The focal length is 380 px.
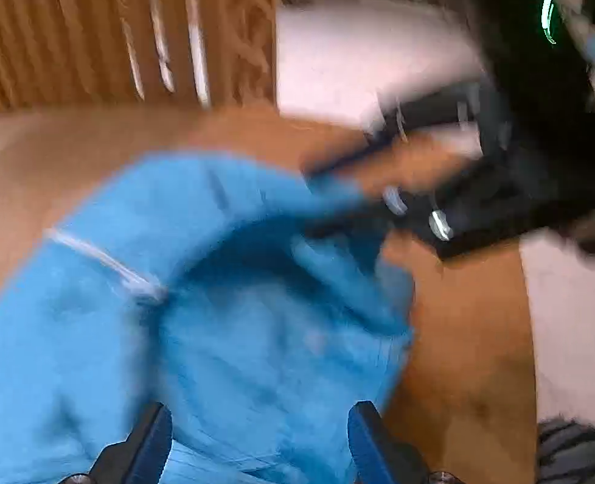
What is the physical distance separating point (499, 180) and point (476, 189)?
11mm

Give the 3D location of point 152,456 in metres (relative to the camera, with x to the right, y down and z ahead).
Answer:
(-0.039, 0.057, 0.082)

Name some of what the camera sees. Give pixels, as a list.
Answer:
- blue garment (169, 360)

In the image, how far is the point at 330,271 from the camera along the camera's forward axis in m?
0.20

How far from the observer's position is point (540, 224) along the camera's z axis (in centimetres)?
13.2

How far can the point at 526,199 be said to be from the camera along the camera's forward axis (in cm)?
13.1

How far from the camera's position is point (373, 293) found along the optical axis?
0.654 ft

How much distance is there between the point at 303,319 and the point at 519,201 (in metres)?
0.13

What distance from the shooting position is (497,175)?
0.465 feet

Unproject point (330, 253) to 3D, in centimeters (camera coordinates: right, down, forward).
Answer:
(1.8, 0.6, 20.0)

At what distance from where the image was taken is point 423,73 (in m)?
2.17

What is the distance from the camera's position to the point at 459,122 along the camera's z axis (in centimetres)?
17.8

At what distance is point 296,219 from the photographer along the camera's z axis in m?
0.21
